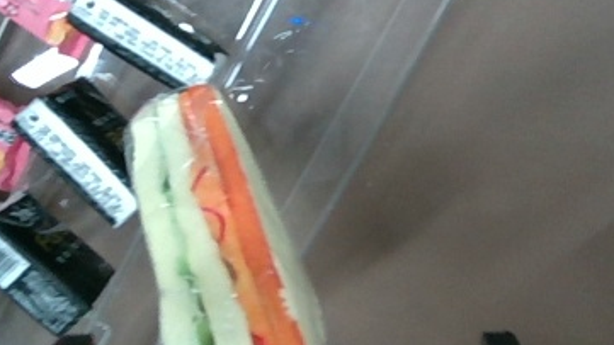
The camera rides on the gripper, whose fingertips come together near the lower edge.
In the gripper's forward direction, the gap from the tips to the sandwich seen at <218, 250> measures one hundred three millimetres.
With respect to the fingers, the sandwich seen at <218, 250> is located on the left.
